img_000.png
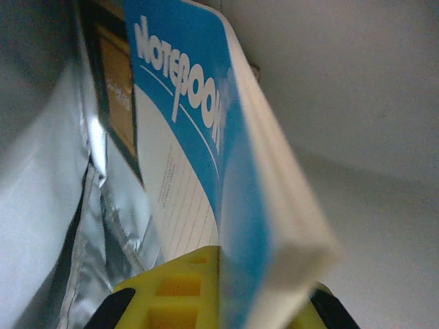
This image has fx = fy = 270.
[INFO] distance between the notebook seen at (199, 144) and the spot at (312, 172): 66mm
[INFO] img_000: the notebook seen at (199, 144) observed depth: 134mm
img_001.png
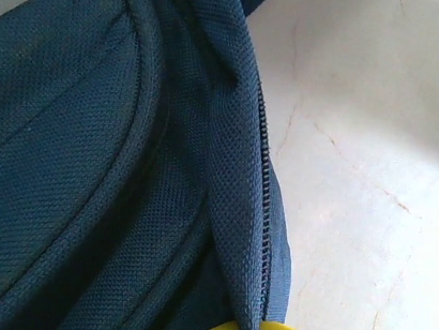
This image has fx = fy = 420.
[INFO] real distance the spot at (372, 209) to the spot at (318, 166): 53mm
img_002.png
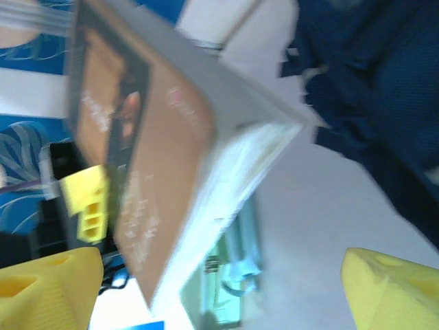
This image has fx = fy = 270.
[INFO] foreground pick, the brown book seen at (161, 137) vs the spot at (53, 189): the brown book seen at (161, 137)
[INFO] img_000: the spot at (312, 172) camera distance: 150mm
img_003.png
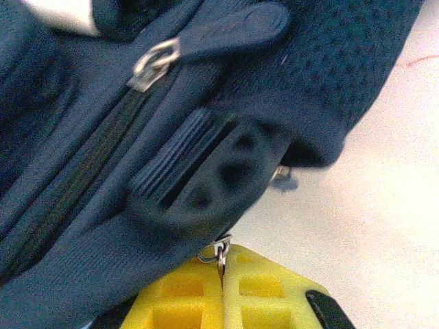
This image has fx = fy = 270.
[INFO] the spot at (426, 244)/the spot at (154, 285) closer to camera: the spot at (154, 285)
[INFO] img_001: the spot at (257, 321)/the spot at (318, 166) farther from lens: the spot at (318, 166)
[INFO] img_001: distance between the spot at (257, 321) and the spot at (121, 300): 48mm
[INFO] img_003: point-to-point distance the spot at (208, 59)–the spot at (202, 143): 21mm
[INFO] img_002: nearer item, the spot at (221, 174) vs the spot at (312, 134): the spot at (221, 174)
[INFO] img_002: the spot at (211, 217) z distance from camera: 133mm
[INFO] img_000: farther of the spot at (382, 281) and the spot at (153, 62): the spot at (153, 62)
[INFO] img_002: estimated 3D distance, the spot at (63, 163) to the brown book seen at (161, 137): 192mm
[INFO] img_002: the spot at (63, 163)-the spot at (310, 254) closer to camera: the spot at (63, 163)
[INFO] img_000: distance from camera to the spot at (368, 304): 144mm
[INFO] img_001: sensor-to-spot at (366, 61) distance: 300mm
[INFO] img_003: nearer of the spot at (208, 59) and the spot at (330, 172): the spot at (208, 59)
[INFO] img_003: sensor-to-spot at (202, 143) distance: 59mm
